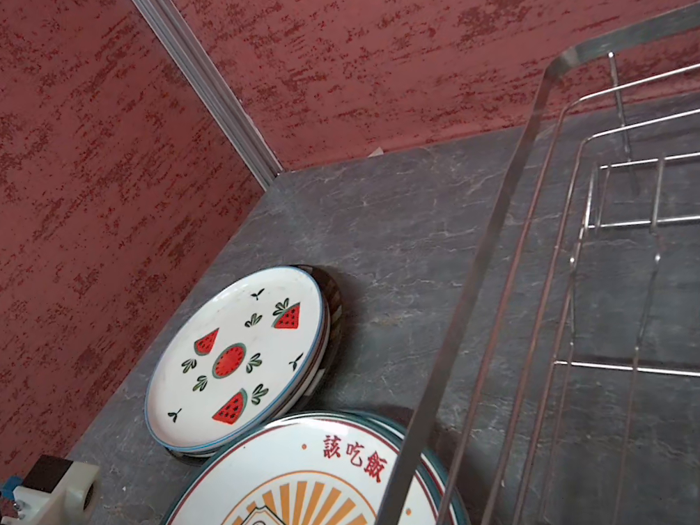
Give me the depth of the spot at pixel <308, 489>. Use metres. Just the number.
0.322
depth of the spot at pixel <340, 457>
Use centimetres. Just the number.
32.5
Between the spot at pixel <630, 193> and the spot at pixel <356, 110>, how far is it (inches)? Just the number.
14.4
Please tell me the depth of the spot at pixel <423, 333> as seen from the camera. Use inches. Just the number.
15.8
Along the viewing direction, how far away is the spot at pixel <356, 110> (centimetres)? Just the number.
66.4
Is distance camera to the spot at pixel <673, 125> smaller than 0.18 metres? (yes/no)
No
